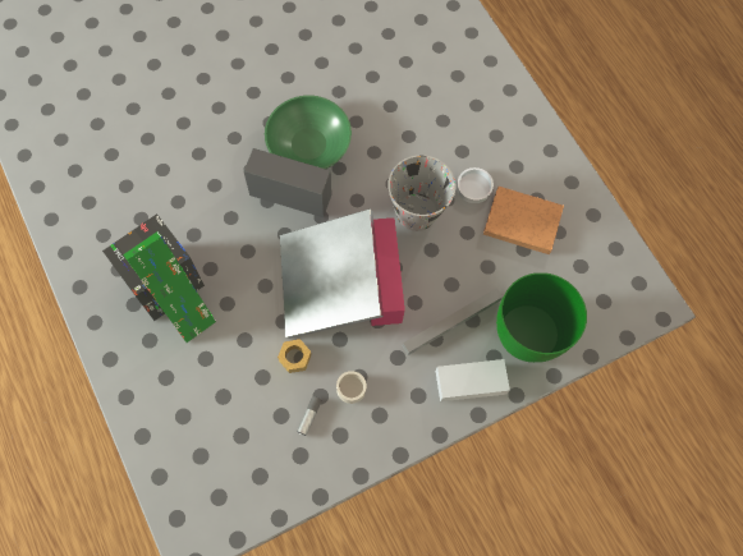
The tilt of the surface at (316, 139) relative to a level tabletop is 0°.
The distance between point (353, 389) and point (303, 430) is 8.5 centimeters.
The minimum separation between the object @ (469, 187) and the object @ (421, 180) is 3.5 centimeters.
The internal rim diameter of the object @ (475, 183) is 4.5 centimeters.
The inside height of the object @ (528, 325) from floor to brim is 9.1 centimeters.
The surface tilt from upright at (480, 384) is 90°.
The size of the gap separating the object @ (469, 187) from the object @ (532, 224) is 0.6 centimeters.
